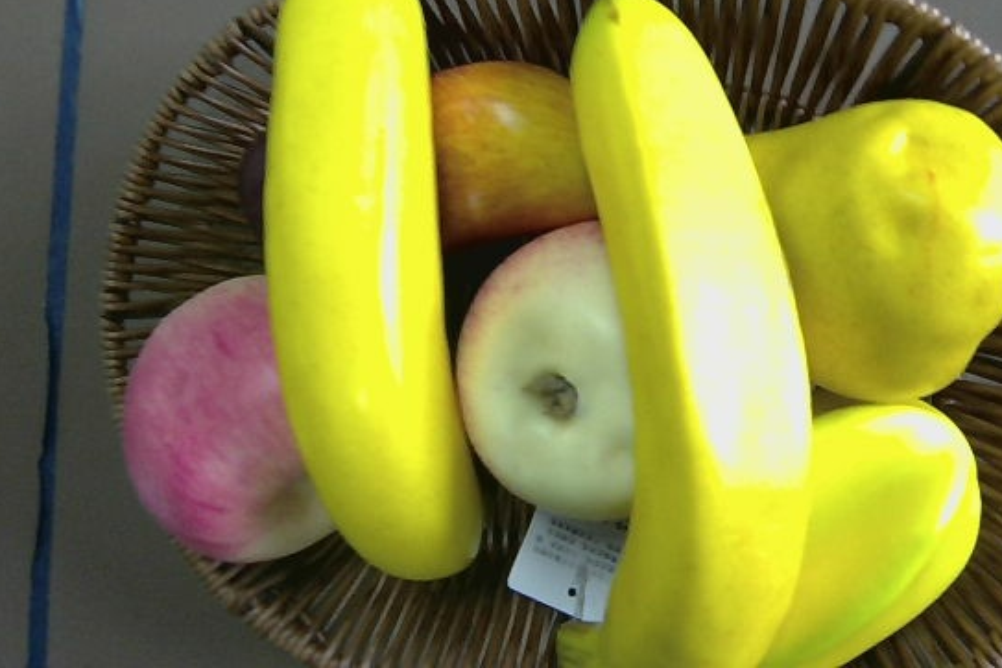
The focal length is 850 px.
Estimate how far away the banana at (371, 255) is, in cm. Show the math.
Real size ≈ 4.1 cm
Endpoints: (267, 268), (437, 248)
Size in the image = √((437 − 267)² + (268 − 248)²) = 171 px
Distance = focal length × real size ÷ size in the image = 850 × 4.1 ÷ 171 = 20.4 cm
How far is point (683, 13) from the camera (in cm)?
24.9
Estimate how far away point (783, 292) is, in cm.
19.2
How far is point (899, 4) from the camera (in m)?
0.223
